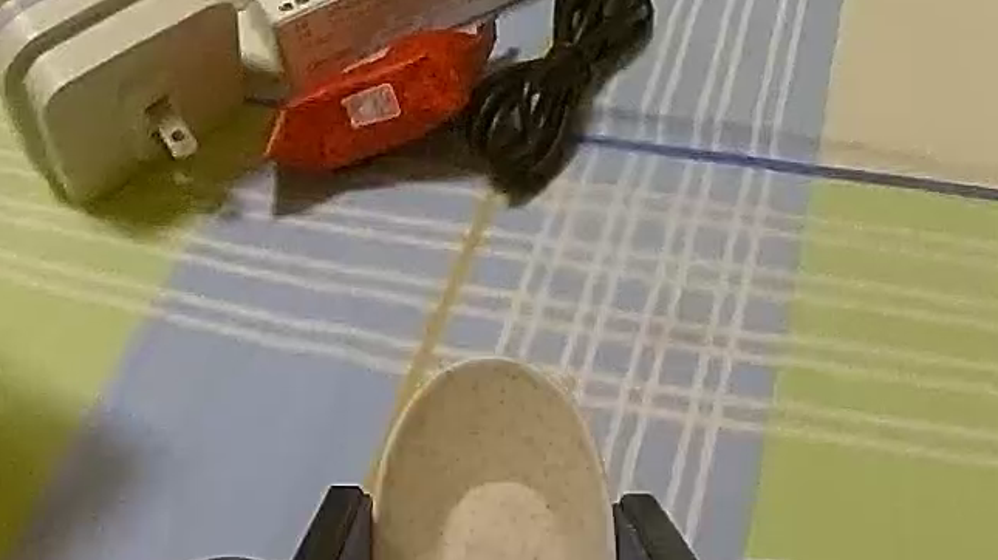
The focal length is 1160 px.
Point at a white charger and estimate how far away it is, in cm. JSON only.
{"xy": [110, 64], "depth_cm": 26.2}
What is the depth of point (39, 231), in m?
0.30
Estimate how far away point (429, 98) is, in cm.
27.4
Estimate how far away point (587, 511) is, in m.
0.14
